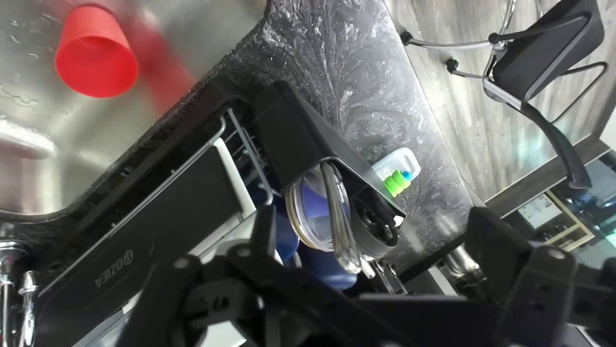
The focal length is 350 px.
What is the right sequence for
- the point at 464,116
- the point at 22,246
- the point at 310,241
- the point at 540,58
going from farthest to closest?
the point at 464,116, the point at 540,58, the point at 22,246, the point at 310,241

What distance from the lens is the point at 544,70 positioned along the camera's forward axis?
137.4cm

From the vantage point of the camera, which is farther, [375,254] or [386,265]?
[386,265]

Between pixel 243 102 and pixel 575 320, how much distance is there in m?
0.313

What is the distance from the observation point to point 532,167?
482.5cm

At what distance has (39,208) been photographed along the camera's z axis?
0.437 meters

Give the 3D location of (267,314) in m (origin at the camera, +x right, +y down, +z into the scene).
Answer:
(-0.011, 0.038, 0.097)

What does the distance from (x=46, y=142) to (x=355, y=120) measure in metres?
0.439

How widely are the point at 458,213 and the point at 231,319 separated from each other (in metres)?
1.311

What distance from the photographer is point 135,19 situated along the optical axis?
0.429m

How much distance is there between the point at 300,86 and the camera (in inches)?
17.22

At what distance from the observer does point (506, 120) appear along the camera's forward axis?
3.218 m

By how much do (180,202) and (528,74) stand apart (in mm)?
1517

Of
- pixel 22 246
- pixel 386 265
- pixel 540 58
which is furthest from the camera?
pixel 540 58

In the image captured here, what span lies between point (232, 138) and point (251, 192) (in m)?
0.062

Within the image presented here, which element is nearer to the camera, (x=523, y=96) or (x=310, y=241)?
(x=310, y=241)

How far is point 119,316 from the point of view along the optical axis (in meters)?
0.353

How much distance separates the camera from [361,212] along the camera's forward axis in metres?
0.375

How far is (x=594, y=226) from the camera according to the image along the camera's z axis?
524.7 centimetres

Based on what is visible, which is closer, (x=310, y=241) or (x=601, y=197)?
(x=310, y=241)

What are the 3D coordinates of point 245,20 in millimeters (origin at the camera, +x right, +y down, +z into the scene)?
(-65, -161, 369)

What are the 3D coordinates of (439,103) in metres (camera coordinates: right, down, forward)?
(0.920, -0.499, 2.477)

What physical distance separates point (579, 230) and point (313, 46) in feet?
21.441
